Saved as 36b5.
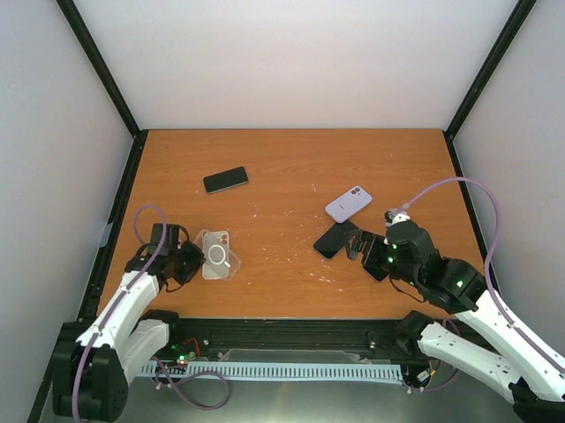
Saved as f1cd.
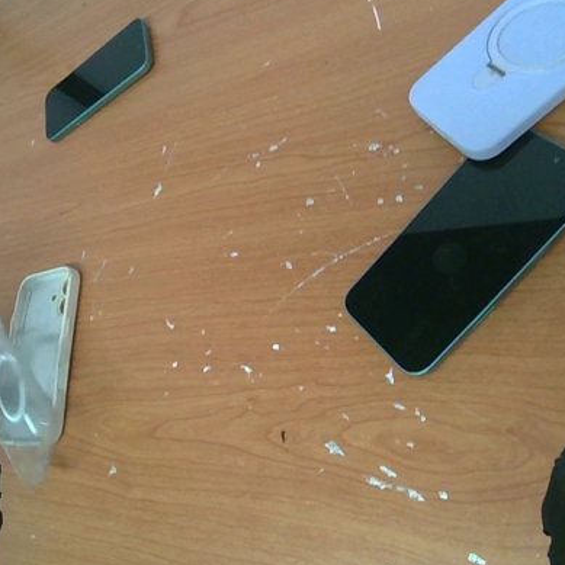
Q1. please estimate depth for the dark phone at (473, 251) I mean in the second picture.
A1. 12.2 inches

